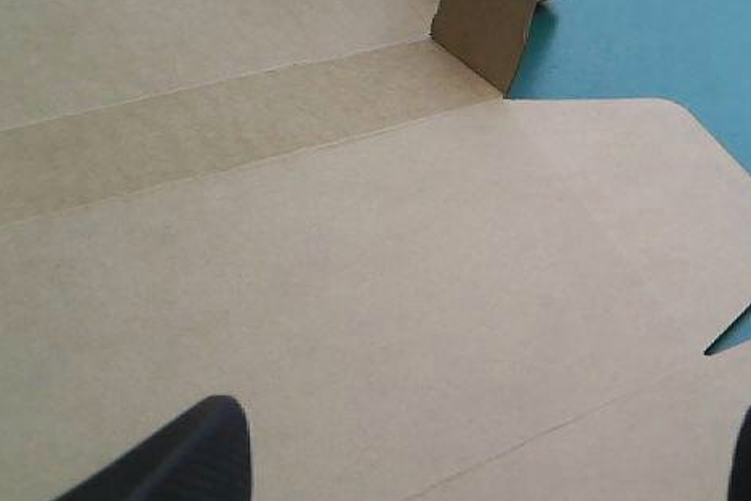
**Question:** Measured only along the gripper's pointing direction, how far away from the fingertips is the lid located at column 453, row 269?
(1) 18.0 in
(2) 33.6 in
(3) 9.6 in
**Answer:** (3)

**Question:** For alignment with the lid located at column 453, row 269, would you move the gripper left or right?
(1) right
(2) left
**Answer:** (2)

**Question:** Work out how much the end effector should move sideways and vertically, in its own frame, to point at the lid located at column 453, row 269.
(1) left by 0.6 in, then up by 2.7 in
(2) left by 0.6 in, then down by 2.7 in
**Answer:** (2)

